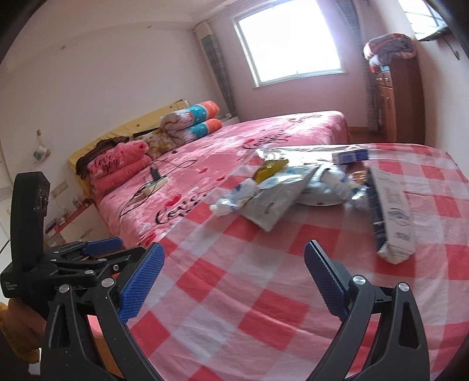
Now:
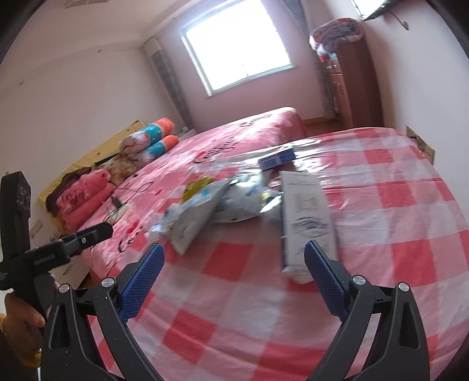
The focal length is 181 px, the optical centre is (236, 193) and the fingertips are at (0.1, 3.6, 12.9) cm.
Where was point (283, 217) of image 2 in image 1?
[378, 205]
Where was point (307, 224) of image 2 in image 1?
[397, 214]
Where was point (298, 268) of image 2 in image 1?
[395, 249]
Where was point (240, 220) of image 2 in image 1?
[326, 205]
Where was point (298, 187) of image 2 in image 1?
[385, 183]
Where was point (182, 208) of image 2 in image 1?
[264, 185]
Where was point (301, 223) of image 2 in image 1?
[393, 212]
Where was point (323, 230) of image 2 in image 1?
[407, 221]
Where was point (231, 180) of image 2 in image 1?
[319, 165]
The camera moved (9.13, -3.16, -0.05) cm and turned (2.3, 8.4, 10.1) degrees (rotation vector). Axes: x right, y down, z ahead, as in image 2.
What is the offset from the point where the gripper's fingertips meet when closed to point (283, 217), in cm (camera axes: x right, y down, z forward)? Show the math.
In image 1: (378, 205)
Lens distortion: too large to triangulate
Depth ≈ 18.0 cm
Right of the camera ≈ 4.9 cm
Down from the camera ≈ 2.4 cm
Offset = (right, down, depth) - fingertips = (4.9, 2.4, 18.0) - (0.1, 3.6, 12.9) = (4.8, -1.2, 5.1) cm
Between the fingers? no
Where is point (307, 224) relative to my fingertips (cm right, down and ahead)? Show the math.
In image 1: (397, 214)
Lens distortion: too large to triangulate
Depth ≈ 16.8 cm
Right of the camera ≈ 7.1 cm
Down from the camera ≈ 3.1 cm
Offset = (right, down, depth) - fingertips = (7.1, 3.1, 16.8) - (0.1, 3.6, 12.9) = (7.0, -0.5, 3.9) cm
Between the fingers? no
